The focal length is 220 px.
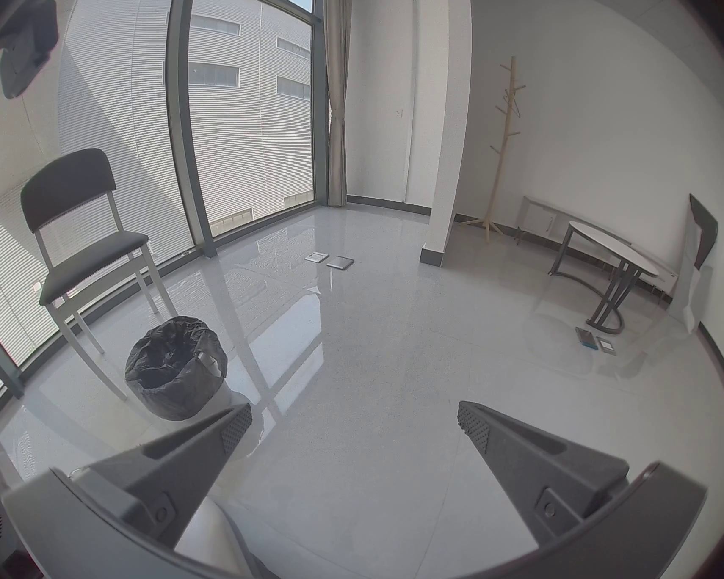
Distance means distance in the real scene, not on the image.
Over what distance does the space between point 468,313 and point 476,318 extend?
4.5cm

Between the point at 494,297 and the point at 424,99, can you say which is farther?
the point at 424,99

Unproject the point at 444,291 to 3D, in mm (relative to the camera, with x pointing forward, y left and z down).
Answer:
(1089, -425, 8)

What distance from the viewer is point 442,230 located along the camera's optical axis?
3.961 feet

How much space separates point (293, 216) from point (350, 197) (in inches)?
31.95

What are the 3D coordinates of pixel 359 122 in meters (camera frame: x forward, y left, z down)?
(2.033, 0.008, -1.809)

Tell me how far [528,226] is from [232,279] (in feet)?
7.695

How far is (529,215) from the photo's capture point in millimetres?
1613

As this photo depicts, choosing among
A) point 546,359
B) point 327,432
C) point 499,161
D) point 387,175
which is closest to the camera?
point 327,432

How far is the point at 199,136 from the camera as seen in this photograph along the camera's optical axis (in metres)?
1.051

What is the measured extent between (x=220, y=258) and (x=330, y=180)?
1495mm

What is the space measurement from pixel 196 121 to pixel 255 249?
3.237ft

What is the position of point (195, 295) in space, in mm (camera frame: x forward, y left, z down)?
(963, 869, 24)

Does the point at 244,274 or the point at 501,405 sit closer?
the point at 501,405

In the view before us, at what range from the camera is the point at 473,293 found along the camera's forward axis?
108.8 centimetres

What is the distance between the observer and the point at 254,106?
131.7 centimetres

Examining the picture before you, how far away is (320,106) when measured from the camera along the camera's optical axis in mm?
1816

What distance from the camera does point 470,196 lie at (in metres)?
1.946

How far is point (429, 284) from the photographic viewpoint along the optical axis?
3.736ft

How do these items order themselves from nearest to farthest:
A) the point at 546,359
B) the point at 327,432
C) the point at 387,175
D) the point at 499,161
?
the point at 327,432, the point at 546,359, the point at 499,161, the point at 387,175

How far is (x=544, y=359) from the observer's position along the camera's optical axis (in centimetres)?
72.6

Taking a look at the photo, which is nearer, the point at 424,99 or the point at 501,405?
the point at 501,405

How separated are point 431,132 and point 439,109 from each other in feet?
0.808
